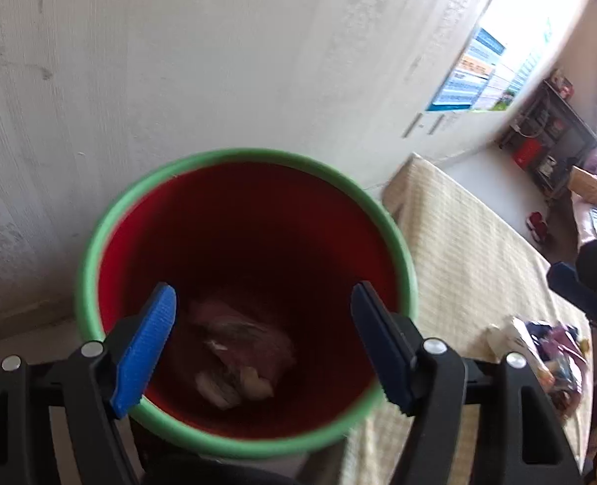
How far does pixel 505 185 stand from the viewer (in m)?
1.665

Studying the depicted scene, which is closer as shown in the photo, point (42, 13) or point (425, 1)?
point (42, 13)

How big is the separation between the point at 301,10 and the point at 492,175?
1.863 m

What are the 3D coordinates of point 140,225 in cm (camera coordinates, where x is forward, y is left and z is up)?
(22.7, 12.8, 1.2)

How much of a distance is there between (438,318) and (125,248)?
0.289 meters

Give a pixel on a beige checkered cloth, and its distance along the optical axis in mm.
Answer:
(466, 254), 341 mm

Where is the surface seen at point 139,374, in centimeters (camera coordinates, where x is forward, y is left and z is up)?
(7.5, 4.5, -4.1)

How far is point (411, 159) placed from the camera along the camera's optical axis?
0.427 metres

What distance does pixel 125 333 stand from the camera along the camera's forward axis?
79 millimetres

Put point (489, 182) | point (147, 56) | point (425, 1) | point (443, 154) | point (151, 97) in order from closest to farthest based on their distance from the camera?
1. point (147, 56)
2. point (151, 97)
3. point (425, 1)
4. point (443, 154)
5. point (489, 182)

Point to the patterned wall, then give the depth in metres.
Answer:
[117, 44], 0.194 metres

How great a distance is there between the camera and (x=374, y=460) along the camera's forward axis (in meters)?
0.178

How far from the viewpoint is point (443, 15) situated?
0.403m

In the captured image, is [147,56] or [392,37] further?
[392,37]

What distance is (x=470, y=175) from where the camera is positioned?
149.2cm

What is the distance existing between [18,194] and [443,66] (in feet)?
2.680

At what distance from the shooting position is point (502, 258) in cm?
37.5

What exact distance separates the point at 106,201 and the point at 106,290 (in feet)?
0.739

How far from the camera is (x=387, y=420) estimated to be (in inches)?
7.99
